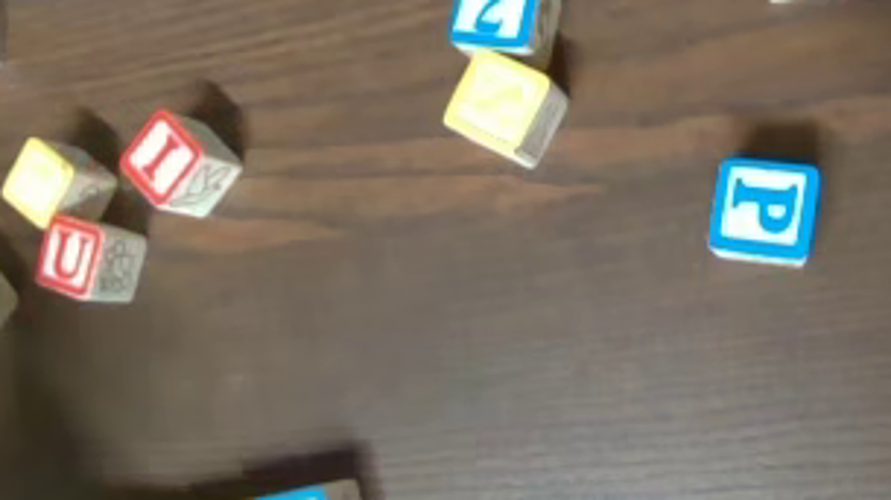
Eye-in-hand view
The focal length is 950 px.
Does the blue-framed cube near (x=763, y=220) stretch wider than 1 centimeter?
Yep
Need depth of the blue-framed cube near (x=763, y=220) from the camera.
Approximately 0.295 meters
